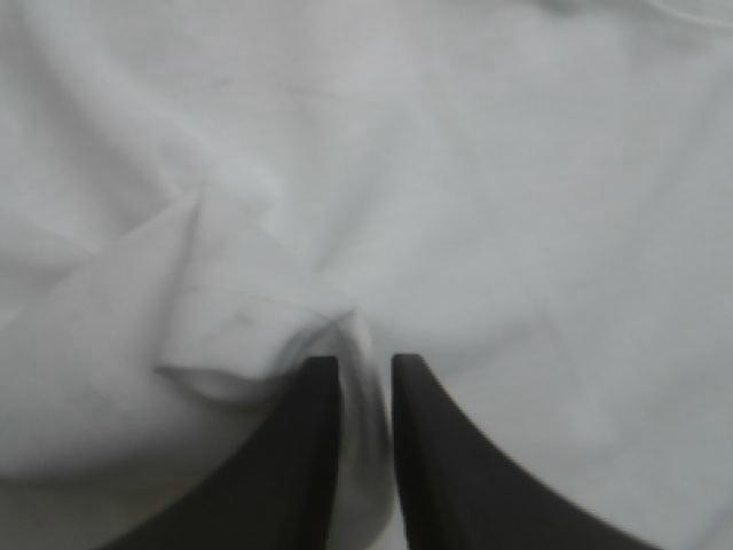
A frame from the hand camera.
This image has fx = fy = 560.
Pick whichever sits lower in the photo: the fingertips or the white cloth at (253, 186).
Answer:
the fingertips
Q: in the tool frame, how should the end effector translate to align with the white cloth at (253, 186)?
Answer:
left by 2.5 centimeters and up by 4.0 centimeters
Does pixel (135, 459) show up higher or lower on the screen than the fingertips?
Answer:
lower
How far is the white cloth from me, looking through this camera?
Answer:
12.5 centimeters
